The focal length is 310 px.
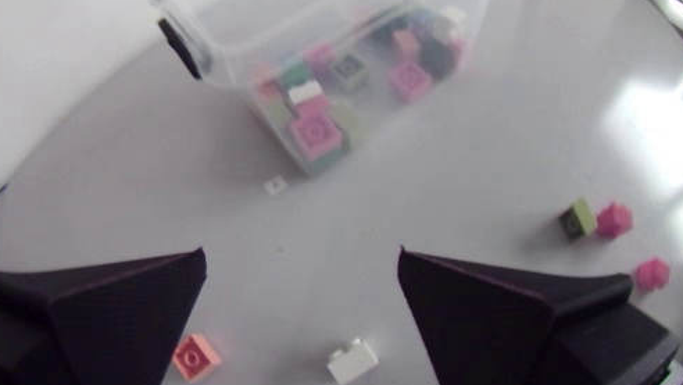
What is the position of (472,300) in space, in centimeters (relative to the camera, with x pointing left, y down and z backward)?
(-3.1, 2.5, -6.6)

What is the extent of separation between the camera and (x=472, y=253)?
0.249 m

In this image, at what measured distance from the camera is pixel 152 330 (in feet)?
0.202

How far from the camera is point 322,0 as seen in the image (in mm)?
128

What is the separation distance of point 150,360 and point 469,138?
30.6cm

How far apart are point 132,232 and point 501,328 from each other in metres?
0.348

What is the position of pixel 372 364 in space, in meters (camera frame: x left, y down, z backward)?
(-0.025, 0.119, -0.195)

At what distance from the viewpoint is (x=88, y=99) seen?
40.3 cm

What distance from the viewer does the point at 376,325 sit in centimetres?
23.5

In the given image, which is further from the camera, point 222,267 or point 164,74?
point 164,74

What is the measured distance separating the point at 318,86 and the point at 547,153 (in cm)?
24.8

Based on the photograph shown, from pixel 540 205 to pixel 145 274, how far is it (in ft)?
1.009

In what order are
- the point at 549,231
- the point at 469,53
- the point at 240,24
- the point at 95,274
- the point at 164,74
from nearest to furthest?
the point at 95,274
the point at 549,231
the point at 240,24
the point at 469,53
the point at 164,74

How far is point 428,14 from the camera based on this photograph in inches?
7.83

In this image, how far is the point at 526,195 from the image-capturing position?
263mm

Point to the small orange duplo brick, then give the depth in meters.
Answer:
(196, 357), 0.213 meters

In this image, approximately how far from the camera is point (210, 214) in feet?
0.941

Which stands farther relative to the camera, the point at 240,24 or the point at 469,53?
the point at 469,53
